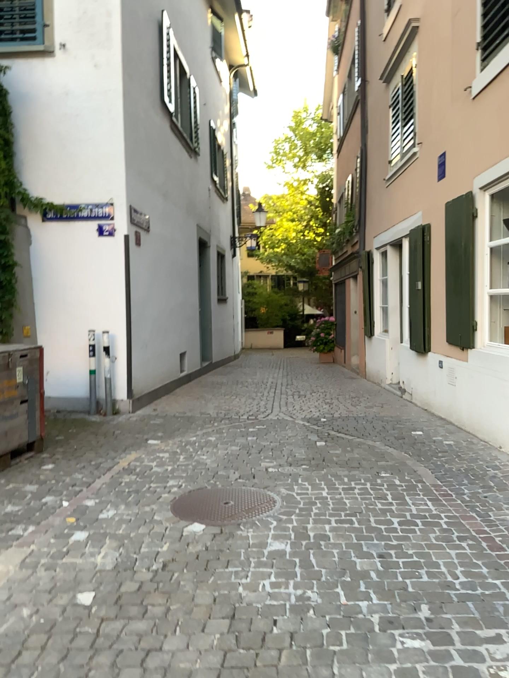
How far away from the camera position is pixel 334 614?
2.29 m

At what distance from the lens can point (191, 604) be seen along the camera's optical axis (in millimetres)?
2439

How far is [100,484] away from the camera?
13.5 ft

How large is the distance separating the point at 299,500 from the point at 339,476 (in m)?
0.62

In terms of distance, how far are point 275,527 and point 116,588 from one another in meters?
1.00

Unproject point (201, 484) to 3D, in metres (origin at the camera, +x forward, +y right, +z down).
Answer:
(4.07, -0.37, 1.10)

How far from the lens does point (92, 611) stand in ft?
7.90

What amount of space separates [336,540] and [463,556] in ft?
2.09

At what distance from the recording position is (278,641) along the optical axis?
6.99 feet

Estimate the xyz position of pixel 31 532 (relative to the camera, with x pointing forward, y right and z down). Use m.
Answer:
(3.29, -1.28, 1.16)

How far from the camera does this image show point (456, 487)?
12.8ft

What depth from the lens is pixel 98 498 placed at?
3830mm

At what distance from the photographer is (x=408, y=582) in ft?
8.33

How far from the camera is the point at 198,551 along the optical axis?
2963 mm

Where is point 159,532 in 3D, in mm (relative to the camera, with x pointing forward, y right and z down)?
(3221, -534, 1139)
